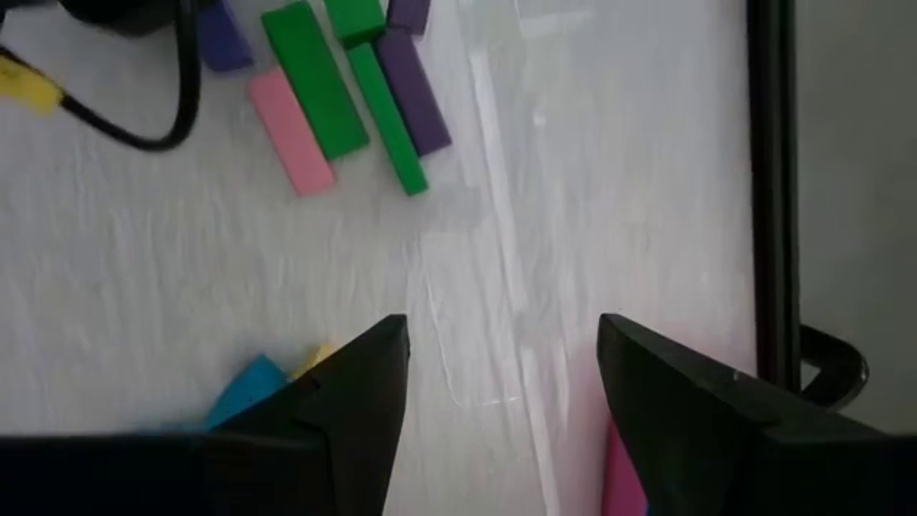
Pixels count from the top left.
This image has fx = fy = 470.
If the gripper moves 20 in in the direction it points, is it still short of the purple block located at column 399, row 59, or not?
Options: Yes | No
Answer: No
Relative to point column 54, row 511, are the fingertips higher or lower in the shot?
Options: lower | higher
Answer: higher
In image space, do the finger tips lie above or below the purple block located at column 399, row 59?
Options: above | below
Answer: below
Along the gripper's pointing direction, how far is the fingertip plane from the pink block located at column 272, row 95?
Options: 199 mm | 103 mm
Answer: 199 mm
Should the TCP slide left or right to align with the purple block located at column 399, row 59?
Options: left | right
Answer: left
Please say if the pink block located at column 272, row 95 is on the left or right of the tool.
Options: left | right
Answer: left
